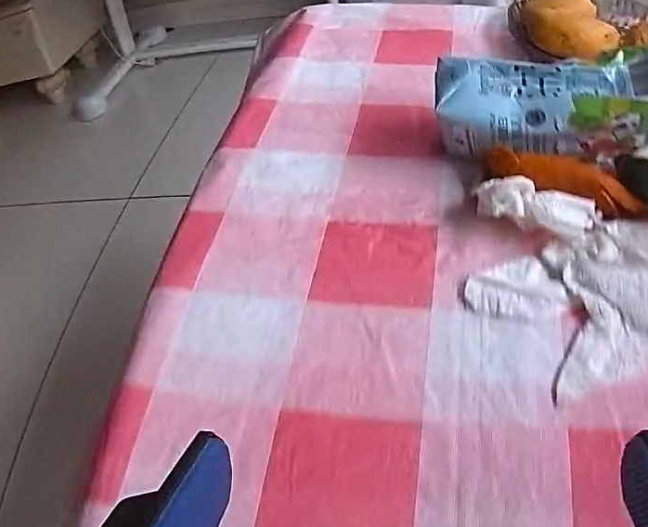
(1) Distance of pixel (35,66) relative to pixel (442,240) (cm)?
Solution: 137.2
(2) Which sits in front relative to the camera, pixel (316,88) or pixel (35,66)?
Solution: pixel (316,88)
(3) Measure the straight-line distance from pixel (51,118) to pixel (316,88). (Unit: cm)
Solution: 121.6
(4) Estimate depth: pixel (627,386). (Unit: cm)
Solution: 20.5
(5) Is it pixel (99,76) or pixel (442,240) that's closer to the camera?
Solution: pixel (442,240)
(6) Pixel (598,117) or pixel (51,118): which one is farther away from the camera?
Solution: pixel (51,118)
